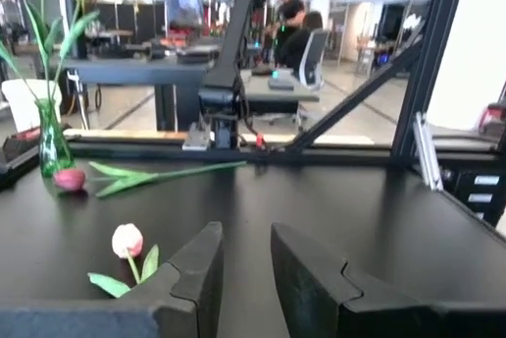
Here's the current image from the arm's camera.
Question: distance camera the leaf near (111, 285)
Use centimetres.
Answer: The camera is 31.1 cm from the leaf near (111, 285).

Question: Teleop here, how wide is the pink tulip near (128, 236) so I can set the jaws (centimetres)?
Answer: 3.3 cm or so.

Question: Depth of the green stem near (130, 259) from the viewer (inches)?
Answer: Looks like 13.3 in.

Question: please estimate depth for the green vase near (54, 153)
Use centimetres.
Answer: The depth is 55.8 cm.

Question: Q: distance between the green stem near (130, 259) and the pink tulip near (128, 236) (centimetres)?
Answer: Approximately 3.3 cm.

